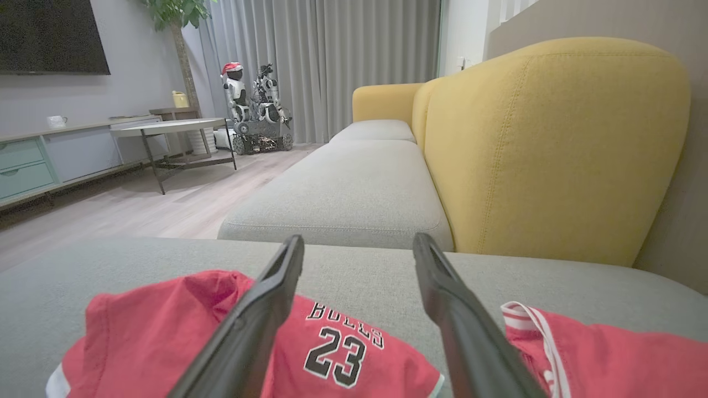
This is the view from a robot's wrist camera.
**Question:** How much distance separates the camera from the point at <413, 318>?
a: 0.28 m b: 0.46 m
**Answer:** a

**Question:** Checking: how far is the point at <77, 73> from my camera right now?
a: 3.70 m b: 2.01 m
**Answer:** b

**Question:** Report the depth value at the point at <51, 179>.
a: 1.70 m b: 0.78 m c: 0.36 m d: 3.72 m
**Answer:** a

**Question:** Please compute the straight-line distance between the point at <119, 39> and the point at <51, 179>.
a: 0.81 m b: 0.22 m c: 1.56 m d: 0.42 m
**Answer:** c

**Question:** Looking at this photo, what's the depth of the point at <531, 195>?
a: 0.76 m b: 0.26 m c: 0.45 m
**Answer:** c

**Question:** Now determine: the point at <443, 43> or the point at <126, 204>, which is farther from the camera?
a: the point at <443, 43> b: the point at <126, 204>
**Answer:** a

